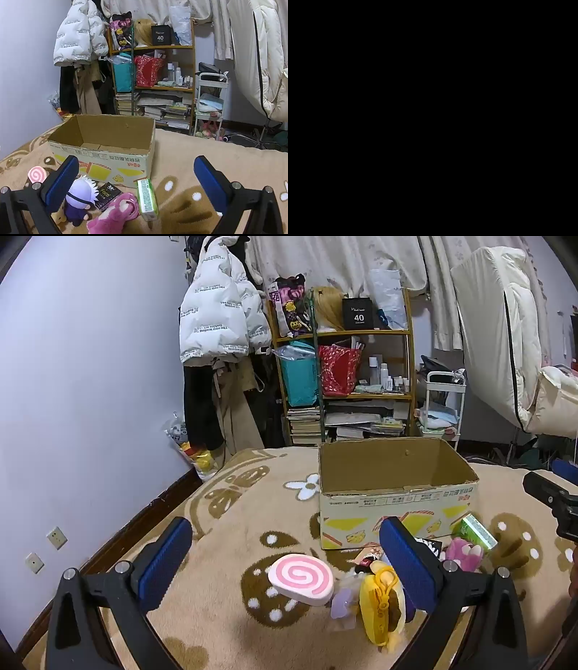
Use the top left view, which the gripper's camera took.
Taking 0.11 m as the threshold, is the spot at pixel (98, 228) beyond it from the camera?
yes
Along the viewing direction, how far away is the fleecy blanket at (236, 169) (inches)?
11.4 in
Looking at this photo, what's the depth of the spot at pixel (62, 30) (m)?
0.739 m
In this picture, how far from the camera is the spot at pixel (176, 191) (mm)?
265 mm
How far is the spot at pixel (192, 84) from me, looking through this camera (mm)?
938 mm
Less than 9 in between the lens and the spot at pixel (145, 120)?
no
